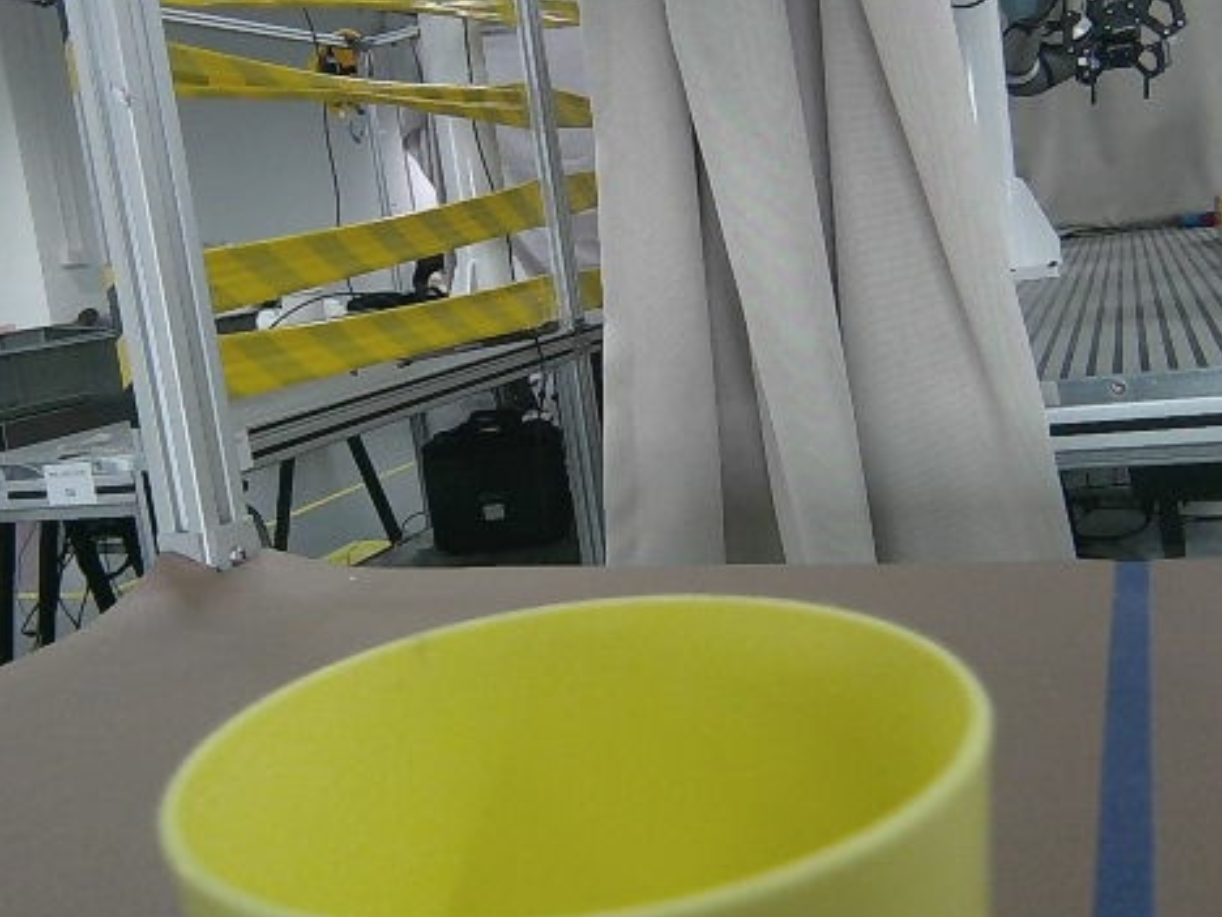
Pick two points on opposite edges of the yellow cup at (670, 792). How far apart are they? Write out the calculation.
Actual size ≈ 7.7 cm
Endpoints: (168, 792), (985, 792)
Size in the image = 985 − 168 = 817 px
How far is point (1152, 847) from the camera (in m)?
0.240
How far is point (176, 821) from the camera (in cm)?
11.5
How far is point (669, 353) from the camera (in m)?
1.000
